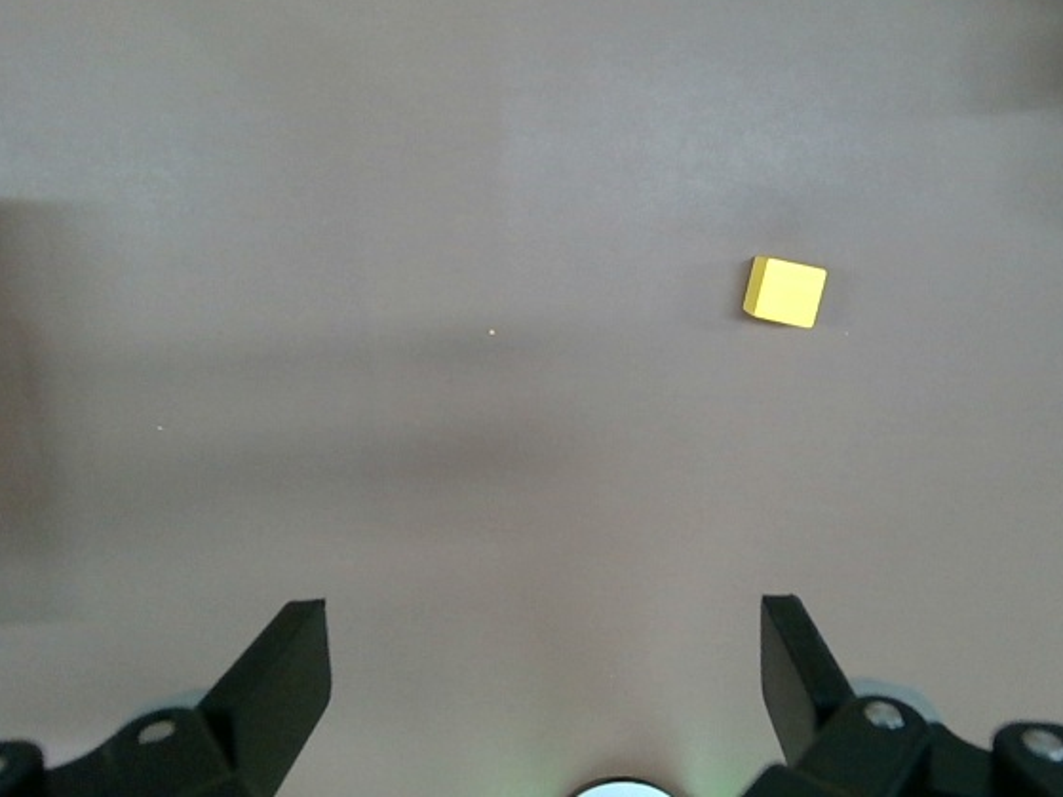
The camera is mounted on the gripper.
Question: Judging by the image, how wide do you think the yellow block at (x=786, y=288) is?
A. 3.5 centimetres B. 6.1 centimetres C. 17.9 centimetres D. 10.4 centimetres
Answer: B

